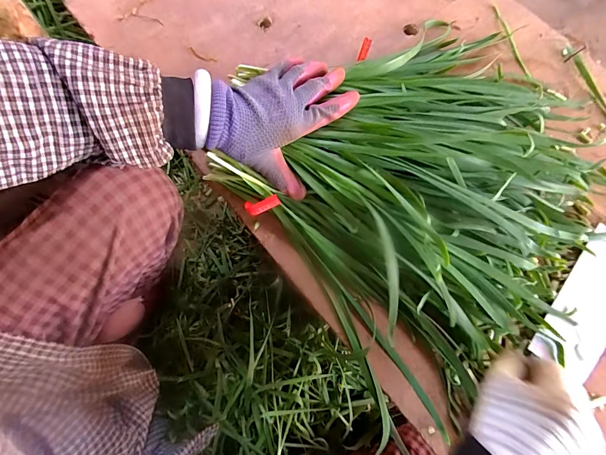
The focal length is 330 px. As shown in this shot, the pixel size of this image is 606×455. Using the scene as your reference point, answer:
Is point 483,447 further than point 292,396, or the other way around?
point 292,396

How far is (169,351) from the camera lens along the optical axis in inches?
23.80

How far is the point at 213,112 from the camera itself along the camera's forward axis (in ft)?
1.044

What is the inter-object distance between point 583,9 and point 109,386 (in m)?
1.377

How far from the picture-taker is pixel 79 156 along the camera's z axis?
0.972 feet

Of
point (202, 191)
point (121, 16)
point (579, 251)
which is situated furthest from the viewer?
point (202, 191)

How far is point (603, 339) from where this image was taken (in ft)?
1.153

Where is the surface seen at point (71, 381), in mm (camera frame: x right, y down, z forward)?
(-264, 176, 375)

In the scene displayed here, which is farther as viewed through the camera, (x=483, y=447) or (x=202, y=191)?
(x=202, y=191)

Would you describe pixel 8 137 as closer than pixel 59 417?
Yes

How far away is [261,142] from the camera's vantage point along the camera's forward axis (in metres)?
0.339

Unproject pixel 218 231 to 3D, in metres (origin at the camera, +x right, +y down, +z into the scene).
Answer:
(-0.198, 0.009, 0.771)

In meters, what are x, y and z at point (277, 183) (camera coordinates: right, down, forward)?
(-0.029, -0.048, 0.363)

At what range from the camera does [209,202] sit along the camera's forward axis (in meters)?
0.802

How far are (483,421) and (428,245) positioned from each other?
154 millimetres

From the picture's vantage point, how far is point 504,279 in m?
0.324

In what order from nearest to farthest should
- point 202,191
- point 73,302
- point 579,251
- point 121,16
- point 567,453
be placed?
point 567,453 < point 73,302 < point 579,251 < point 121,16 < point 202,191

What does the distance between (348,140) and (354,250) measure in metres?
0.119

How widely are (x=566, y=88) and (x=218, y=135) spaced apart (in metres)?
0.463

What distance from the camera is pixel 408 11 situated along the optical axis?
47.9 centimetres

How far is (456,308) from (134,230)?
1.078 ft

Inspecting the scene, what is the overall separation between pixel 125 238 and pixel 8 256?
0.334 feet

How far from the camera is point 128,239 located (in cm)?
32.4
